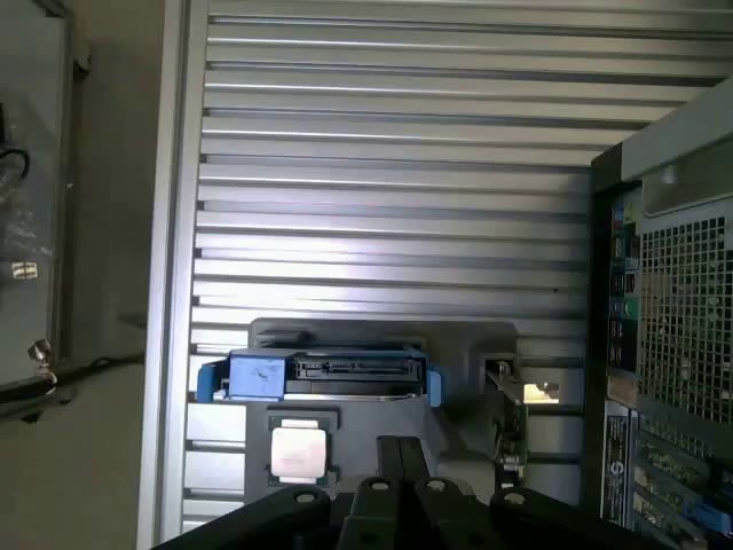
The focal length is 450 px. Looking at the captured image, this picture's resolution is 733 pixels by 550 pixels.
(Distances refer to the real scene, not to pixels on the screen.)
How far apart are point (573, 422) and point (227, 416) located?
0.286 meters

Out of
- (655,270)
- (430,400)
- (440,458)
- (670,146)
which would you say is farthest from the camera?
(655,270)

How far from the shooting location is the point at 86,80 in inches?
49.85

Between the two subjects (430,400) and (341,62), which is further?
(341,62)

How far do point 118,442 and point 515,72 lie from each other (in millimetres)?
1336

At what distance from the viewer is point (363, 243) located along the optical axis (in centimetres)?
37.7

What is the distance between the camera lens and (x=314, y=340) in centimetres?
37.1

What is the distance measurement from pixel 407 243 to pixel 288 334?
0.404 ft

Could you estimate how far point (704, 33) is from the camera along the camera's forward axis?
37.6cm

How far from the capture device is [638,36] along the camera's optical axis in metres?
0.377

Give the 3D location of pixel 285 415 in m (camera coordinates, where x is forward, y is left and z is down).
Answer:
(0.354, 0.063, 0.106)

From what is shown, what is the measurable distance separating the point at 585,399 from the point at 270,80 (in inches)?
14.48

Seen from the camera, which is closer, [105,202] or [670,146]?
[670,146]

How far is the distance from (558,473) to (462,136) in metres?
0.291

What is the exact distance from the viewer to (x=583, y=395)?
1.205ft

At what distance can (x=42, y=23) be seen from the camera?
114.3cm

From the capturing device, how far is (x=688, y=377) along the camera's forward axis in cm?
26.0

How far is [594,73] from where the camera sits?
14.83 inches

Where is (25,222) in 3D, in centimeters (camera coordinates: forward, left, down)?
(111.0, 84.6, -14.4)

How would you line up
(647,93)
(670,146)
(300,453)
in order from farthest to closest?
(647,93) → (300,453) → (670,146)

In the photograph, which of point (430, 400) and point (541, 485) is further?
point (541, 485)

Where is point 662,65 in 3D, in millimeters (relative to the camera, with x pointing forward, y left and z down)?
(376, -251, -181)

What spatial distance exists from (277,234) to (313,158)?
0.232 feet
